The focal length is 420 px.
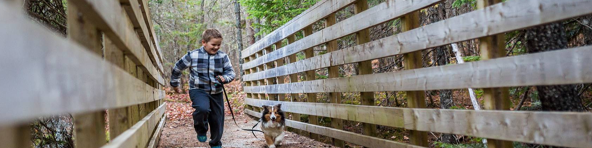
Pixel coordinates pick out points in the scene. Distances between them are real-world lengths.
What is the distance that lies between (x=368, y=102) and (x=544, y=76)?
228 centimetres

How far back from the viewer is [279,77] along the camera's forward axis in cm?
749

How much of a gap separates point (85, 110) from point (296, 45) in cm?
487

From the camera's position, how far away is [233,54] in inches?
1068

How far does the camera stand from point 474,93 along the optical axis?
19.3 ft

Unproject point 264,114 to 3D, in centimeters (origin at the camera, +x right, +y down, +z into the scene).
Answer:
(-43, 57, 584)

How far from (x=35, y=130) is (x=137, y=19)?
8.73 feet

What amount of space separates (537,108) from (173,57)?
60.7ft

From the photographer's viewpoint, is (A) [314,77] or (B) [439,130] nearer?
(B) [439,130]

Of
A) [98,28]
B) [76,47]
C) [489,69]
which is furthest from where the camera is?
[489,69]

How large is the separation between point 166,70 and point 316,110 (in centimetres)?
1714

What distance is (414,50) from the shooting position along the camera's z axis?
3.40 metres

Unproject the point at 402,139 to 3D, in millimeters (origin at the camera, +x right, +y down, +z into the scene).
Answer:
(1776, 1097, 6990)

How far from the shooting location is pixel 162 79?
27.2 ft

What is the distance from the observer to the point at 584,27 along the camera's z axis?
14.7 ft

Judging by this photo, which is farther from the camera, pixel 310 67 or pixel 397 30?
pixel 397 30

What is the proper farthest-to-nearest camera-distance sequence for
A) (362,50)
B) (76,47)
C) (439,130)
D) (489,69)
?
1. (362,50)
2. (439,130)
3. (489,69)
4. (76,47)

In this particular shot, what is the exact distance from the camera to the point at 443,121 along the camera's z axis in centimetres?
318

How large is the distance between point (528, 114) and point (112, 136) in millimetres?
2354

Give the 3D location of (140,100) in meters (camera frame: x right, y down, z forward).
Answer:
(-1.11, 0.19, 3.01)

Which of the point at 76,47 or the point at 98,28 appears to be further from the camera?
the point at 98,28

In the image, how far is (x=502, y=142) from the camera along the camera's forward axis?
2.78 metres

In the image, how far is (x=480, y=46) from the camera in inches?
109
